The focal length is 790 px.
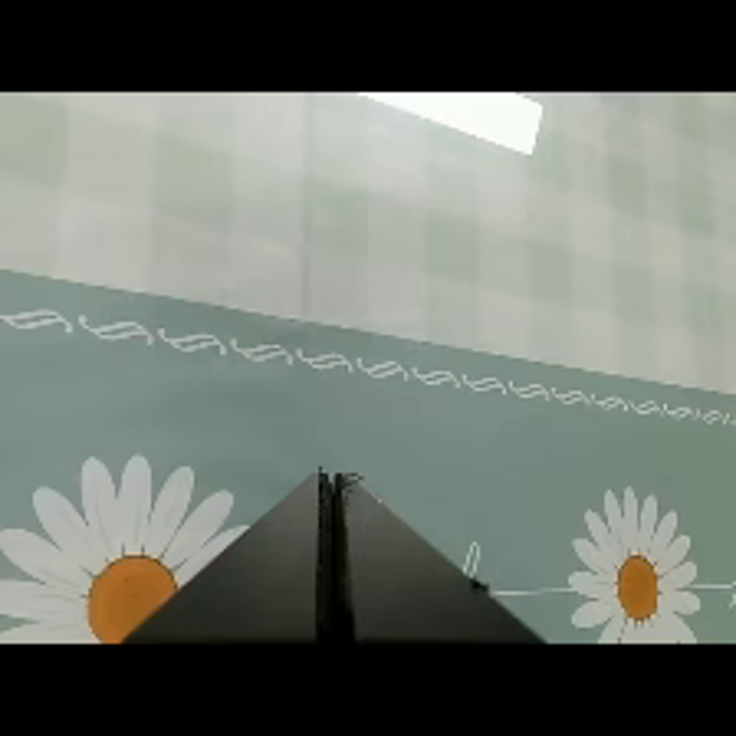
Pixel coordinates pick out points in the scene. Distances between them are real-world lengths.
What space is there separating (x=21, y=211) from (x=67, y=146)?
1.47 inches

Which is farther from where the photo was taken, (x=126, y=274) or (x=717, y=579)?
(x=717, y=579)

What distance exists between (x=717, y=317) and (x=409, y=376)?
0.933ft

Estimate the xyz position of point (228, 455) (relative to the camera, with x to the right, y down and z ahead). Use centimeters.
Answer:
(-5.2, 3.3, 35.6)

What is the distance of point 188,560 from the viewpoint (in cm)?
33.7

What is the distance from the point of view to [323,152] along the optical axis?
0.411 meters

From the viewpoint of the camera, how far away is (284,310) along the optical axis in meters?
0.384

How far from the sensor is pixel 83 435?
0.324 m

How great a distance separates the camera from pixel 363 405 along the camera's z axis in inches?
15.71

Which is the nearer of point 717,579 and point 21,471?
point 21,471

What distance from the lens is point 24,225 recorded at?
0.325 metres

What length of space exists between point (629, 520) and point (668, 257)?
19.0 cm

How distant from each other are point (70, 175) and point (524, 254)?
0.266 metres

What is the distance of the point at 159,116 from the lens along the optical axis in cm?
36.5

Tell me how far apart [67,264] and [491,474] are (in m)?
0.245

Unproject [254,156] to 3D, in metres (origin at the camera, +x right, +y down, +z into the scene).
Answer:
(-0.044, -0.111, 0.389)

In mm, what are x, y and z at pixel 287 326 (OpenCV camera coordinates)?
(-27, -26, 383)

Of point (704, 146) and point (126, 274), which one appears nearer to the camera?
point (126, 274)

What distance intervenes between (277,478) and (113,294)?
0.111 meters

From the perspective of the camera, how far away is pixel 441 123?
1.503ft

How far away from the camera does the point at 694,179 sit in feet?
1.901
